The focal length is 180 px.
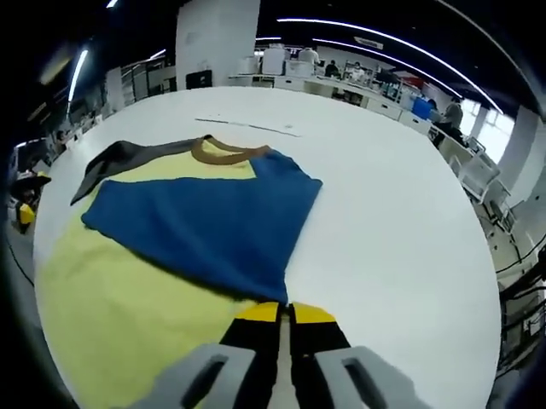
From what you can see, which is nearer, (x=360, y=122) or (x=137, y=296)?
(x=137, y=296)

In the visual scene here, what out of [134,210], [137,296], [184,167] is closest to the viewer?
[137,296]

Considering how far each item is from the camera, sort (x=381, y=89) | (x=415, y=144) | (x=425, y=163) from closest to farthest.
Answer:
(x=425, y=163) → (x=415, y=144) → (x=381, y=89)

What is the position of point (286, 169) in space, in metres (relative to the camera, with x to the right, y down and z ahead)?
(0.006, -0.063, 0.227)

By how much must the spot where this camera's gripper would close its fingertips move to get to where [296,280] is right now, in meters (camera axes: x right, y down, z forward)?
(0.000, -0.006, 0.007)

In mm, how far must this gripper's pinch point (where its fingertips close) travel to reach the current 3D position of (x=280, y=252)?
33

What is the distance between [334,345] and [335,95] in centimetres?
502.3

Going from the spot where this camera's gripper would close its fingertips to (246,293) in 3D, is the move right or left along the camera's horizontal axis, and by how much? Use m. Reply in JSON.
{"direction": "left", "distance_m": 0.036}

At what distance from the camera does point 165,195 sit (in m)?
0.18

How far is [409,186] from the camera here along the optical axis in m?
0.25

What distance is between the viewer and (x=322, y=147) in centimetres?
29.6

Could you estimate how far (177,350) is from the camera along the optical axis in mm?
85

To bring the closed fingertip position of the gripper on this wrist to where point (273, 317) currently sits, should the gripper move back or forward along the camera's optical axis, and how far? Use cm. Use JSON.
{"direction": "back", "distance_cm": 4.3}

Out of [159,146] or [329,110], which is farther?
[329,110]

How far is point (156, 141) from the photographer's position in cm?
29.9

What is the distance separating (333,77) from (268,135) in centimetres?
542.9

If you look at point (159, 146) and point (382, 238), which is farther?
point (159, 146)

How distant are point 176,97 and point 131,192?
951 millimetres

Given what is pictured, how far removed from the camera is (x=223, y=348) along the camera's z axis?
0.06 metres

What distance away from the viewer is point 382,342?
9.8 cm

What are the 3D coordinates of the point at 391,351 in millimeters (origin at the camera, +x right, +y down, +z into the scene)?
(86, 105, 91)

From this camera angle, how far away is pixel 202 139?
0.913ft

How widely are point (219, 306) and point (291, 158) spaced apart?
7.99 inches

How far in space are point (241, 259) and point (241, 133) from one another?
27.3cm

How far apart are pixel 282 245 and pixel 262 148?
0.17m

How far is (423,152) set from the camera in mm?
402

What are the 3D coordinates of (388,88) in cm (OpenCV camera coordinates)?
(309.0, -375.5, 347.7)
